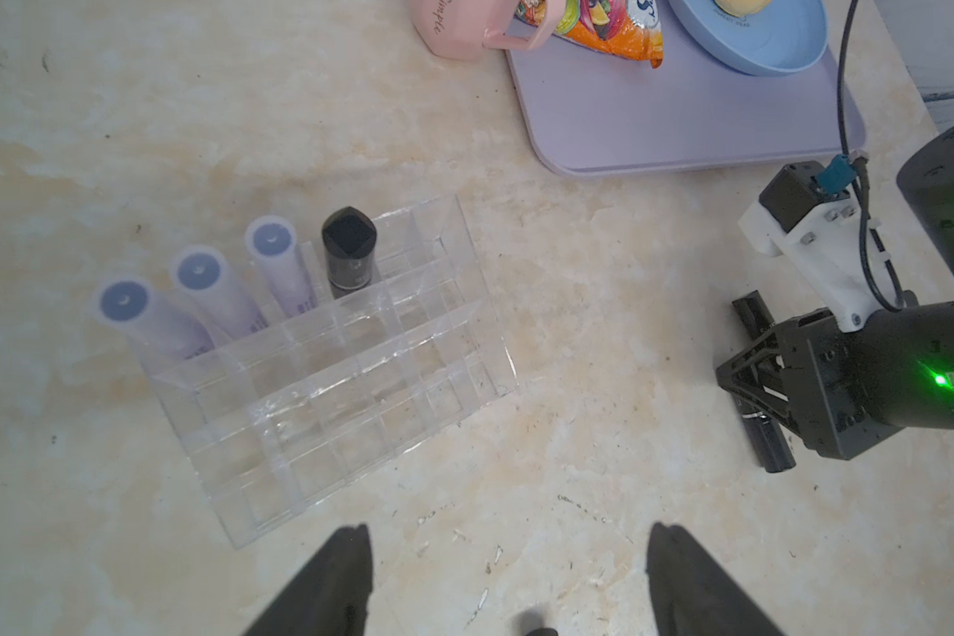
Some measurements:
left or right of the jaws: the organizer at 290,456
Going by the photo, left.
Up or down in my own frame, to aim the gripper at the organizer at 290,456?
Move the gripper down.
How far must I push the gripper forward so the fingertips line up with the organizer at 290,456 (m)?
Approx. 0.104 meters.
